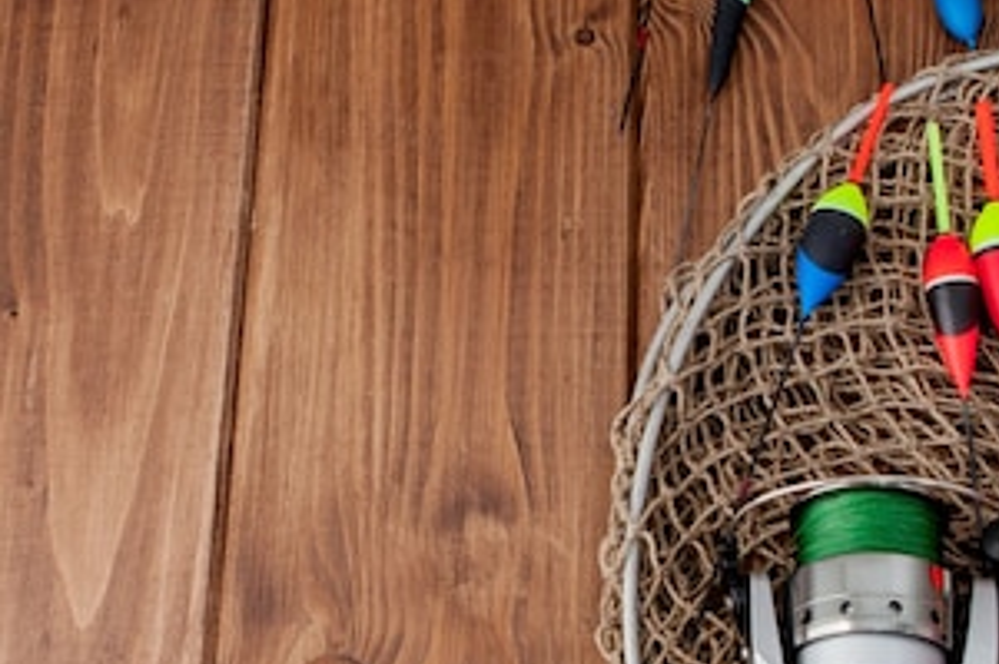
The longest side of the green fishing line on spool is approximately 4.0 cm.
